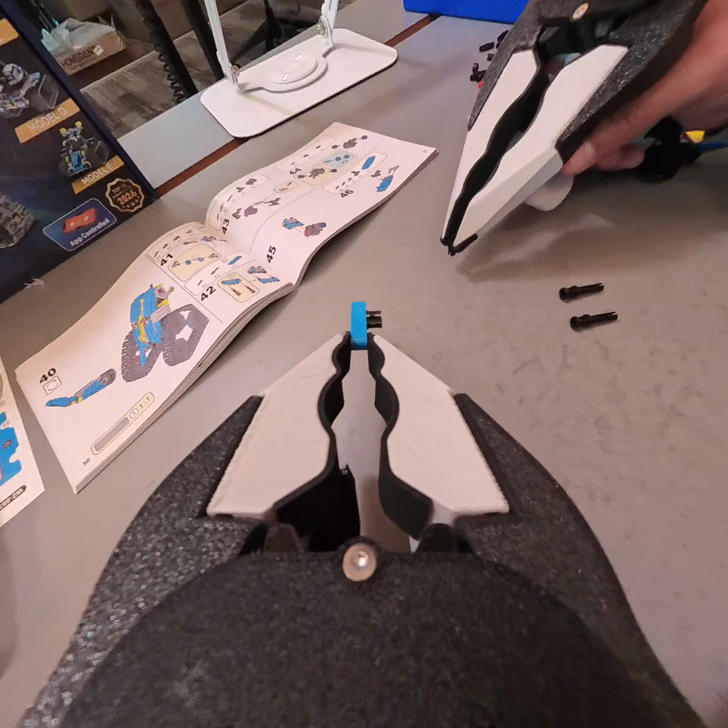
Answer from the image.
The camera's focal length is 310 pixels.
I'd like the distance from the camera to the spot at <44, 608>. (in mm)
157
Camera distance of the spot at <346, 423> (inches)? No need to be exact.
7
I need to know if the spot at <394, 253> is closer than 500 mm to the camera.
Yes
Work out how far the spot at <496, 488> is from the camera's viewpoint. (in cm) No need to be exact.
7
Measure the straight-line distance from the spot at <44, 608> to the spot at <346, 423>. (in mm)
180
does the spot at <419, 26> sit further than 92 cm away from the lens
No
